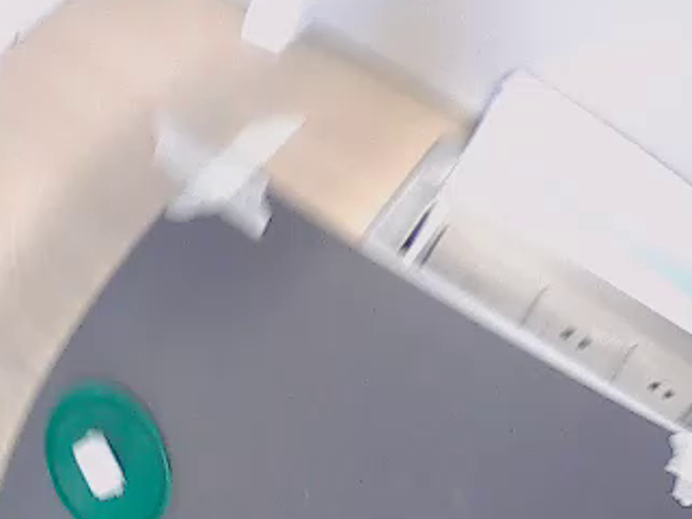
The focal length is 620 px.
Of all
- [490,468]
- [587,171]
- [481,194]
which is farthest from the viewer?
[481,194]

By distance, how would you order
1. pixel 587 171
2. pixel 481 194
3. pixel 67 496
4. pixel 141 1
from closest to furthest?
1. pixel 67 496
2. pixel 587 171
3. pixel 481 194
4. pixel 141 1

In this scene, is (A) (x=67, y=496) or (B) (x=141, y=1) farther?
(B) (x=141, y=1)

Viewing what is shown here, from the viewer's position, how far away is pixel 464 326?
0.355 meters

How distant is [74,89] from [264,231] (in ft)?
0.765

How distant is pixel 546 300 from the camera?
1.309 ft

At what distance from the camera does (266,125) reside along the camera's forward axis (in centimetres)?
41.3

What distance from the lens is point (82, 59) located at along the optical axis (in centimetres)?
42.9

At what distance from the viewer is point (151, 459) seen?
0.281m

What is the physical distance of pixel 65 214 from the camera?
352 mm

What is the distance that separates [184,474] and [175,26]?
1.197 feet

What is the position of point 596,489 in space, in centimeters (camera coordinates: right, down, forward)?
(13.8, 13.5, 30.9)

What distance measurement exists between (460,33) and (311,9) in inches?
5.06

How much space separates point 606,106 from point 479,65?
0.090m

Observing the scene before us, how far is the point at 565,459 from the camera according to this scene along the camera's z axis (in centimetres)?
31.8

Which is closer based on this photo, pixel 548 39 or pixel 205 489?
pixel 205 489

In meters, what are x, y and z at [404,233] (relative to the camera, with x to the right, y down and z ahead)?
(0.037, -0.016, 0.388)

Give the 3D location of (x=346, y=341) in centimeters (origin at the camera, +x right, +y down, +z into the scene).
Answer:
(0.0, 4.5, 34.0)

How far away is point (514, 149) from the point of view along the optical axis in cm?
39.2

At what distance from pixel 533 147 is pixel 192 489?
0.989 ft

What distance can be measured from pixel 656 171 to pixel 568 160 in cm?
5.9

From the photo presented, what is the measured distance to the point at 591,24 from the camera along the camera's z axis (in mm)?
314

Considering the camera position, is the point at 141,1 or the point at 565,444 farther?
the point at 141,1
